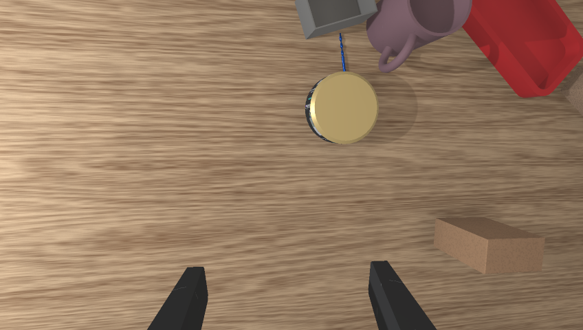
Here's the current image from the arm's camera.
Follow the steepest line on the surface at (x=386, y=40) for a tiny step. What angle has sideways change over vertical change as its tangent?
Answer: 0°
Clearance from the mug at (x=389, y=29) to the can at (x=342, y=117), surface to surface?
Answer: 1.8 cm
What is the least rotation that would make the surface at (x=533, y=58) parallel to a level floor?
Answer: 0°
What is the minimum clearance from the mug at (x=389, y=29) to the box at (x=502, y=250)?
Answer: 21.2 cm
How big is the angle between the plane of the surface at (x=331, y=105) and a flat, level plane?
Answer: 0°
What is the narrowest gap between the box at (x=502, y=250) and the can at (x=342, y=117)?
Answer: 16.4 cm
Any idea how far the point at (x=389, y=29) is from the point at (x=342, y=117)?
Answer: 11.0 cm
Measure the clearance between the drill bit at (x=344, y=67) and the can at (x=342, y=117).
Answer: 0.3 cm
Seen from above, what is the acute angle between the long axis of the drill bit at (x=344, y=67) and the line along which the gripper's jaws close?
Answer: 83°
